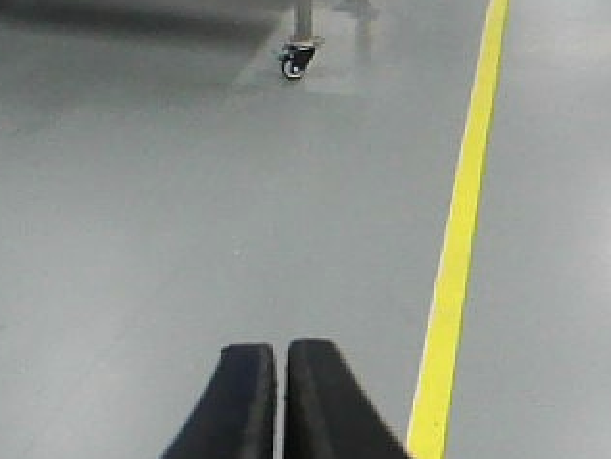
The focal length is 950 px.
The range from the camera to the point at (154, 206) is 2.01 m.
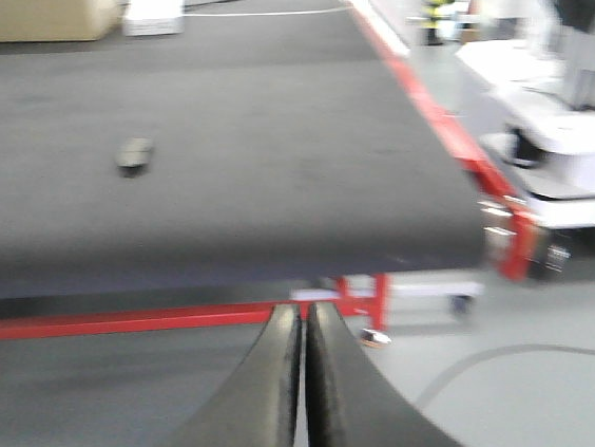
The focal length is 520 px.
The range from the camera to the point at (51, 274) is 0.61 m.
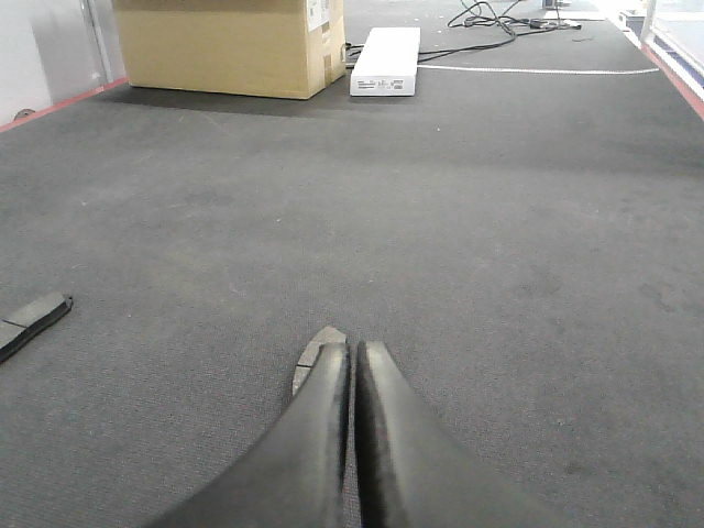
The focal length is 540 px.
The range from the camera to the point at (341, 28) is 1.32 m.
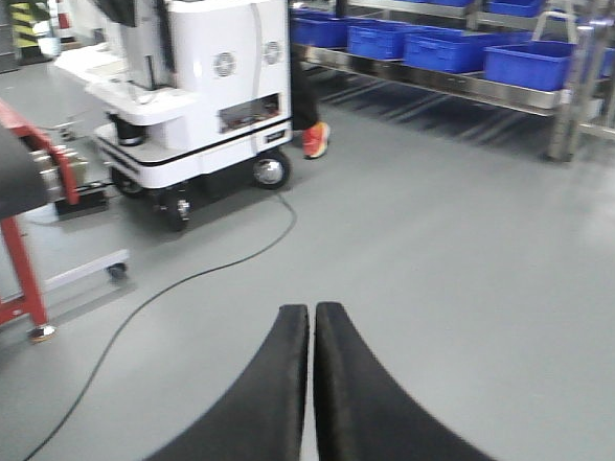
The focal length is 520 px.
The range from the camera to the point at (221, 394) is 1.37 m.
